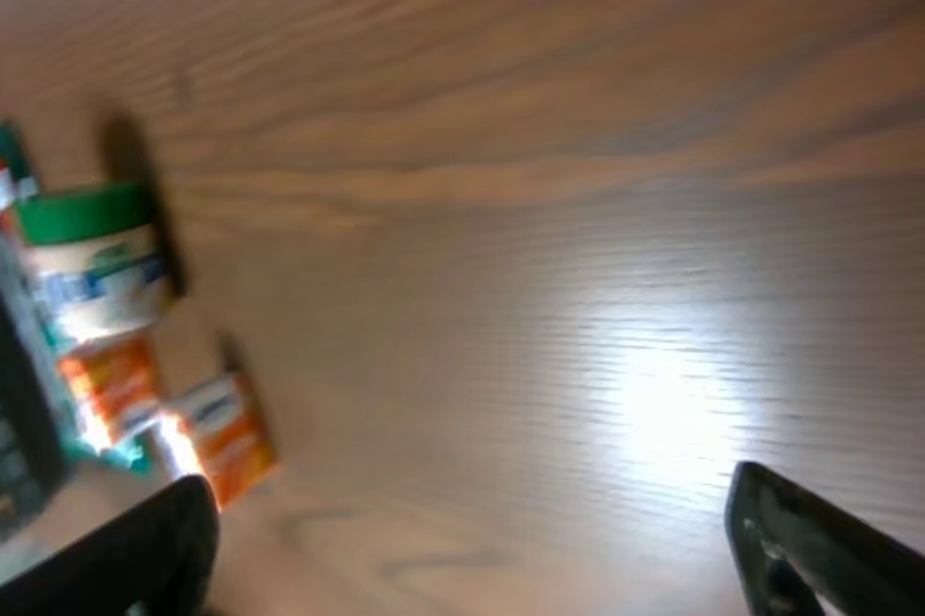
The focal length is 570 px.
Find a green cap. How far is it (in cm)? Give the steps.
Pixel: (91, 212)
Edges: (80, 189), (89, 238)
Size in pixels = √((89 - 80)² + (238 - 189)²) = 50 px
Actual size ≈ 2.7 cm
Distance from the camera = focal length × actual size / size in pixels = 570 × 2.7 / 50 = 30.8 cm
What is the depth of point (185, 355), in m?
0.399
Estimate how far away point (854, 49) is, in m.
0.145
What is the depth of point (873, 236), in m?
0.158
